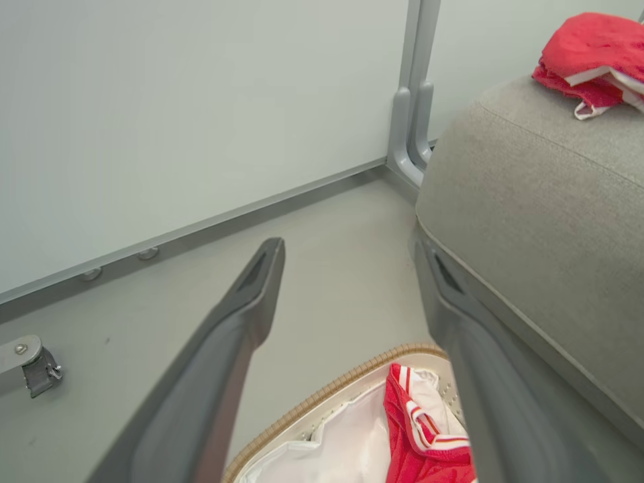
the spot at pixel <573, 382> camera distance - 41.6 cm.
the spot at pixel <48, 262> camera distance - 55.0 cm.
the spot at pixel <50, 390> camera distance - 51.1 cm.
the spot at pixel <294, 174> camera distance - 69.8 cm.
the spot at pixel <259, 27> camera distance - 49.8 cm.
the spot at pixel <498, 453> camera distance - 6.1 cm.
